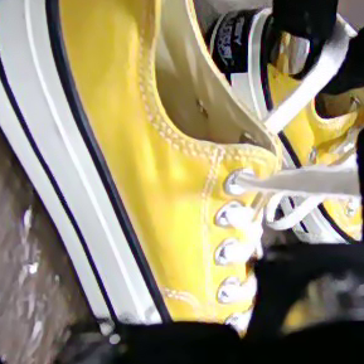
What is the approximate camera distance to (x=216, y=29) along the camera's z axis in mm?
356

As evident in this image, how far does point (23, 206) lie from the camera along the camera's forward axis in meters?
0.23

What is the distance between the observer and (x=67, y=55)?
0.21m

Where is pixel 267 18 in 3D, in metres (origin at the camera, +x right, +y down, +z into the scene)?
(0.045, -0.084, 0.357)

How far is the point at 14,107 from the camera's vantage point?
21.1 centimetres

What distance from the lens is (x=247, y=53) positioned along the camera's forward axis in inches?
13.62

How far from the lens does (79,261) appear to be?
0.24 metres

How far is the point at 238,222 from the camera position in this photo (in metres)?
0.24

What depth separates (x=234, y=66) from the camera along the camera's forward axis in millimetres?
347

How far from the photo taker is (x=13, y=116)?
0.21m
